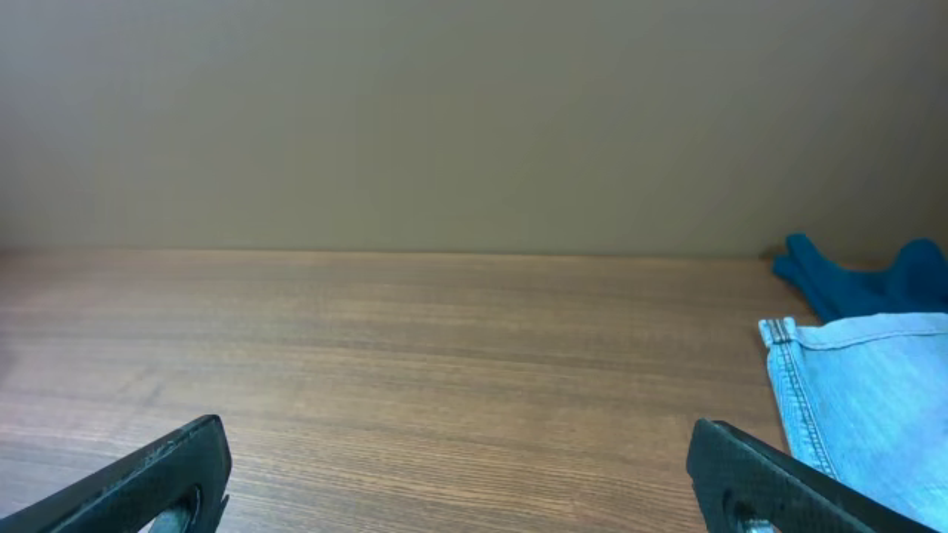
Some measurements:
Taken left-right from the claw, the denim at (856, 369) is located 29.9 centimetres to the right.
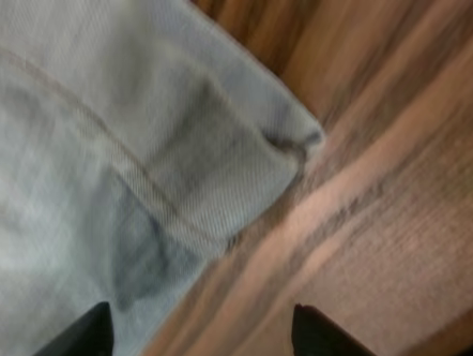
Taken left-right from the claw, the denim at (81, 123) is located 3.1 centimetres to the left.
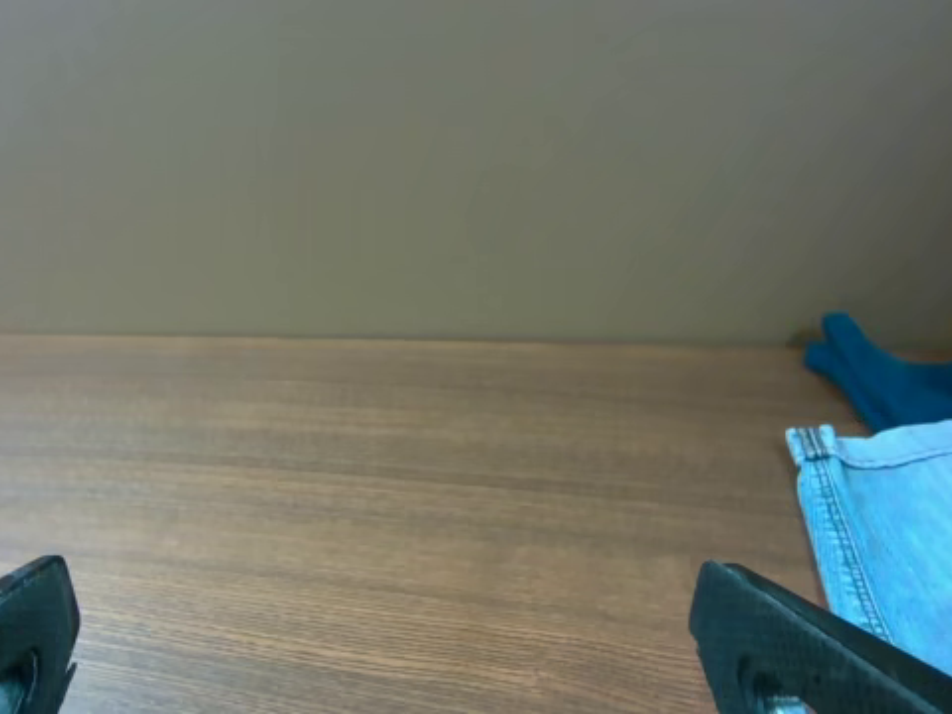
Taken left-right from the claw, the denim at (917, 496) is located 29.6 centimetres to the right.
